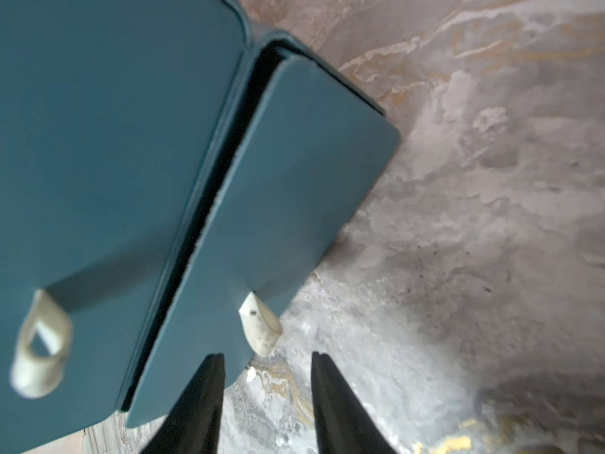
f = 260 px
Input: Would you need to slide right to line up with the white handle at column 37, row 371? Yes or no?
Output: No
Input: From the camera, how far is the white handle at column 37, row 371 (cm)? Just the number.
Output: 6.6
